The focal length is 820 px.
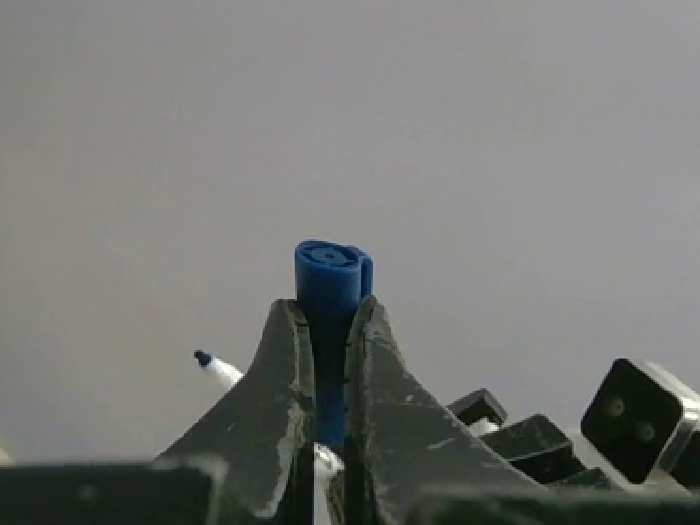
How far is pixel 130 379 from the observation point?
83.6 centimetres

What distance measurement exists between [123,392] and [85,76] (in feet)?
1.055

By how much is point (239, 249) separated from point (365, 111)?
18.6cm

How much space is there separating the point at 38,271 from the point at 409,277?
1.227 feet

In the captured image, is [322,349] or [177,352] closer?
[322,349]

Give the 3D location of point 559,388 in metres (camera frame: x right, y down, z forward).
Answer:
(0.215, 0.129, 0.850)

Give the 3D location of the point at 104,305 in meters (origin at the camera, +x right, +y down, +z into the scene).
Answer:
(-0.249, 0.043, 0.822)

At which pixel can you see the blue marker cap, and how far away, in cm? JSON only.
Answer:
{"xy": [334, 270], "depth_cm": 14.2}

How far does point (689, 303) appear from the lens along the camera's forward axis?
83.7cm

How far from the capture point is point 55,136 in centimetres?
79.1

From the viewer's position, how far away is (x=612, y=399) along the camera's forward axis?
35.8cm

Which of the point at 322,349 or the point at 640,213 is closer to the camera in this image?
the point at 322,349

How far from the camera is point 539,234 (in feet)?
2.692

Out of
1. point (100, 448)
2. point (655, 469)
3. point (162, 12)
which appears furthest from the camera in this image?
point (100, 448)

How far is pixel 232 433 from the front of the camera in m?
0.094

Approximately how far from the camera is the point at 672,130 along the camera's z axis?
2.640 ft

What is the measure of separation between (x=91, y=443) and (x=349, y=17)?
1.660ft

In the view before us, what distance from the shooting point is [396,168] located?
0.805 m
